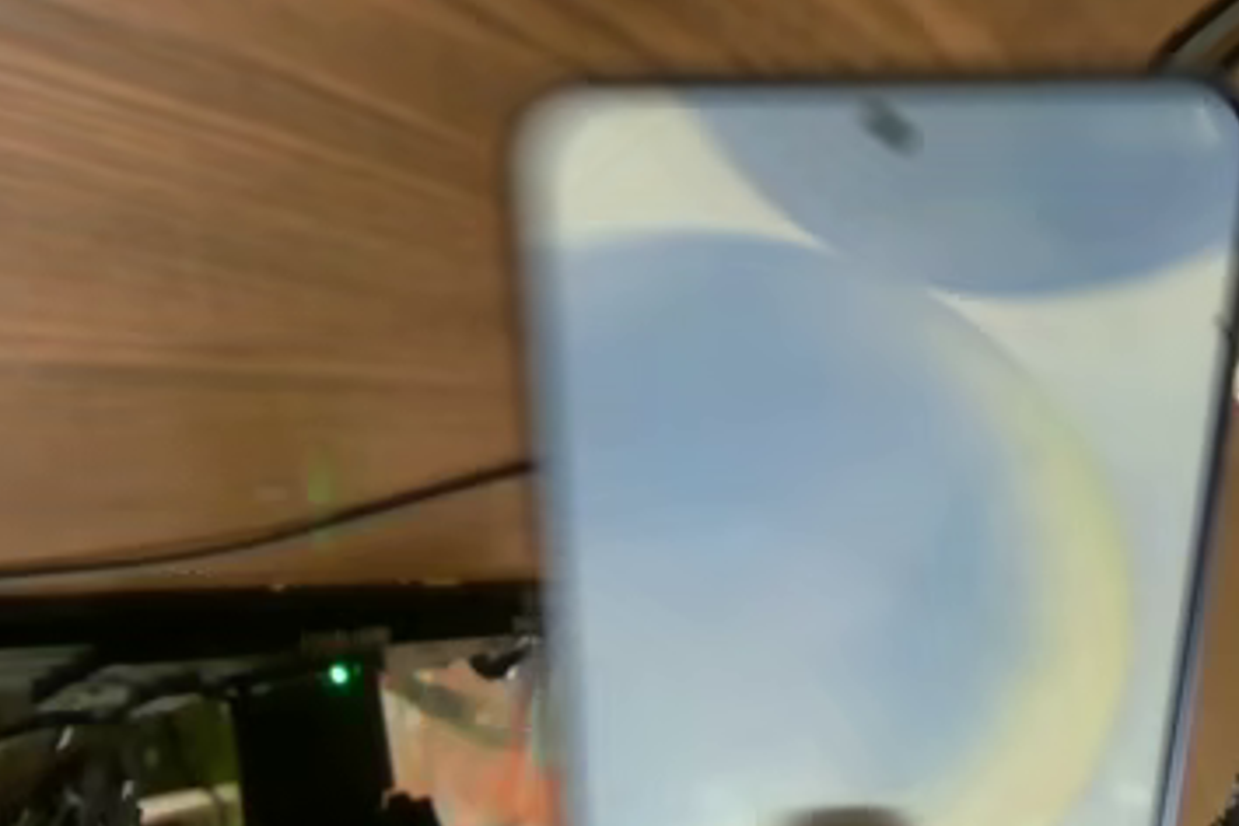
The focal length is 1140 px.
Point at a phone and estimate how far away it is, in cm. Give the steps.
Pixel: (883, 302)
Opposite edges: (547, 553), (1205, 553)
Apparent span = 1205 - 547 = 658 px
True span ≈ 7.3 cm
Distance = focal length * true span / apparent span = 1140 * 7.3 / 658 = 12.6 cm
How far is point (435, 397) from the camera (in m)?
0.32
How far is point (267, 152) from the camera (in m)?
0.19
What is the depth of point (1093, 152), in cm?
11.1
